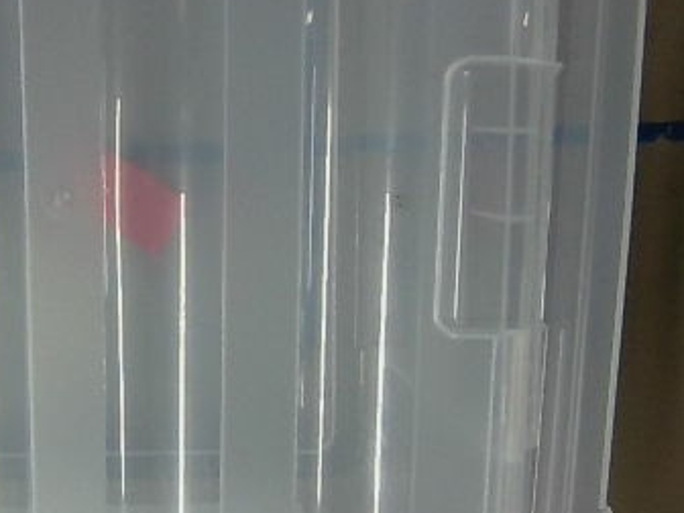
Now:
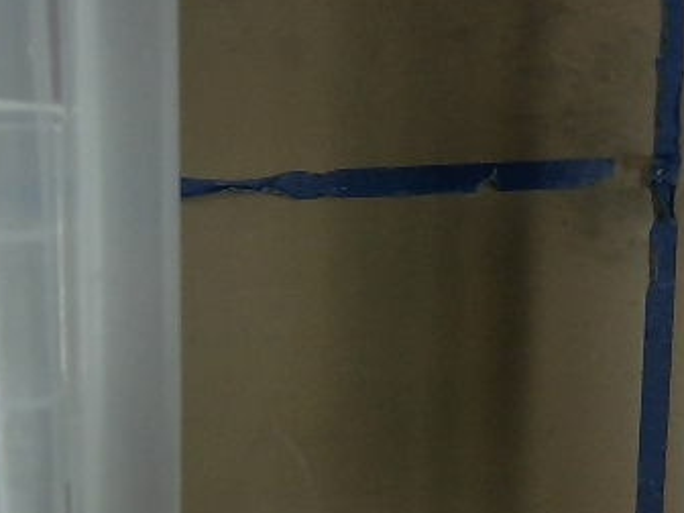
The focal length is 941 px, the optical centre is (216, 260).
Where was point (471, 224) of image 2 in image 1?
[652, 165]
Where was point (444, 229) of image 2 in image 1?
[633, 168]
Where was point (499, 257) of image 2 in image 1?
[671, 188]
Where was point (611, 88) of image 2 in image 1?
out of view
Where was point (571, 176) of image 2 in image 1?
out of view
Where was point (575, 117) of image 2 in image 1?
out of view
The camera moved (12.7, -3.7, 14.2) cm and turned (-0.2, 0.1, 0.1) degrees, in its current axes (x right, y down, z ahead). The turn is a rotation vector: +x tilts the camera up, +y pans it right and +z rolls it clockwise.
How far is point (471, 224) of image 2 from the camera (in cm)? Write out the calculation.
Match in image 1: (652, 165)
Lens distortion: small
Without the rotation = (652, 165) rotated by (0.2, -0.1, -0.1) degrees = (650, 161)
Parallax in x = 650 - 471 = 179 px
Pixels from centre = 650 - 216 = 434 px
Depth = (focal length × move right - pixels from centre × move ahead) / parallax = (941 × 12.7 - 434 × 14.2) / 179 = (11950.7 - 6162.8) / 179 = 5787.9 / 179 = 32.3 cm
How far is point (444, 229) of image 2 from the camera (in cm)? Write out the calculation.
Match in image 1: (633, 168)
Lens distortion: small
Without the rotation = (633, 168) rotated by (0.2, -0.1, -0.1) degrees = (631, 164)
Parallax in x = 631 - 444 = 187 px
Pixels from centre = 631 - 216 = 415 px
Depth = (focal length × move right - pixels from centre × move ahead) / parallax = (941 × 12.7 - 415 × 14.2) / 187 = (11950.7 - 5893) / 187 = 6057.7 / 187 = 32.4 cm
